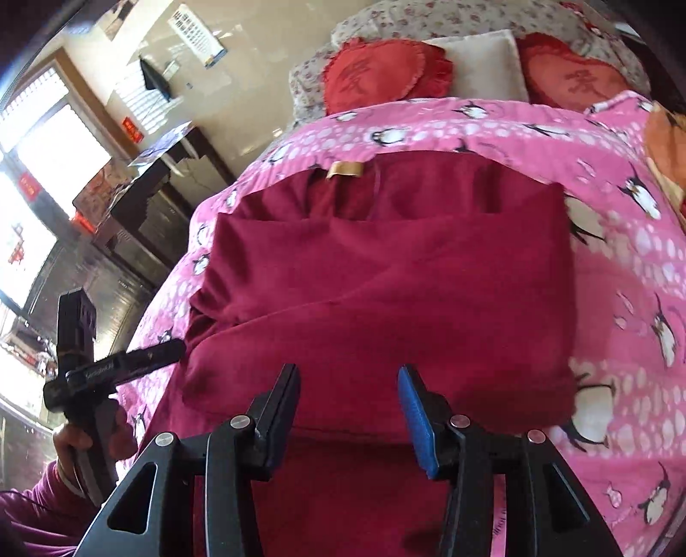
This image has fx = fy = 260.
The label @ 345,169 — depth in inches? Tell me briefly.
Close to 9.9 in.

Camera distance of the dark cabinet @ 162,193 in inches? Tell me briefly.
The depth is 70.9 in.

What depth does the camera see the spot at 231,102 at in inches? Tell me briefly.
Somewhere near 42.6 in.

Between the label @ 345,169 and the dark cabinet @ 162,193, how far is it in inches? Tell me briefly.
Approximately 94.7 in.

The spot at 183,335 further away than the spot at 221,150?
No

